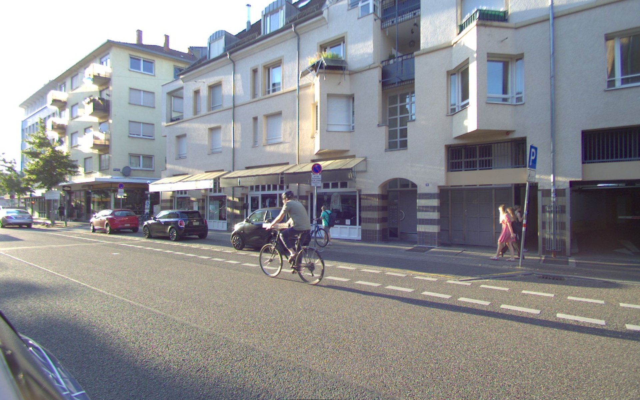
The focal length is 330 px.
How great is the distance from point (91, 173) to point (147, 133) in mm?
7197

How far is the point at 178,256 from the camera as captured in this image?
1034 cm

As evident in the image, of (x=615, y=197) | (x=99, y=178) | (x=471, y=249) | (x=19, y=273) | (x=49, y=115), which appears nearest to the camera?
(x=19, y=273)

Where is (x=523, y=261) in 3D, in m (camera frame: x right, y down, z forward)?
(5.50, 1.60, 8.79)

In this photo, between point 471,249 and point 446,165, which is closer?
point 471,249

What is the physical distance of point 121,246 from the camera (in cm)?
1322

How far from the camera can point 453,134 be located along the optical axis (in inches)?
484

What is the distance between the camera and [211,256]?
10.5m

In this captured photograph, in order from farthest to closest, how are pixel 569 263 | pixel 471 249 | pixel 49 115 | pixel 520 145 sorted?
pixel 49 115 > pixel 520 145 > pixel 471 249 > pixel 569 263

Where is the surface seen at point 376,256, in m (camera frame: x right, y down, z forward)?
(1.97, 1.80, 10.66)

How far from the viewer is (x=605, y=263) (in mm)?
8998

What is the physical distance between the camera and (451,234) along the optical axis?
13639 mm

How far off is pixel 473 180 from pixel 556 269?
169 inches

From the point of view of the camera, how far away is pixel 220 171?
21.0m

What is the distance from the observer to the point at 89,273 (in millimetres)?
7271

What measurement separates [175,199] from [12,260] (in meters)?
15.6

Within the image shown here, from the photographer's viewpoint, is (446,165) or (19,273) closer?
(19,273)

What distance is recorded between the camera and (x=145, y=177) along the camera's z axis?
32389mm

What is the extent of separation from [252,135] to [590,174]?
15191 millimetres

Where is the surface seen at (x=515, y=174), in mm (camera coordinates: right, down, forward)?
(6777, -805, 11231)

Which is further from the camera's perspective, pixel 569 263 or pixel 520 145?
pixel 520 145

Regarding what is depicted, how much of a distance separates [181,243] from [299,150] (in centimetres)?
699

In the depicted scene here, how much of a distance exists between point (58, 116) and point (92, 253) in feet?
129
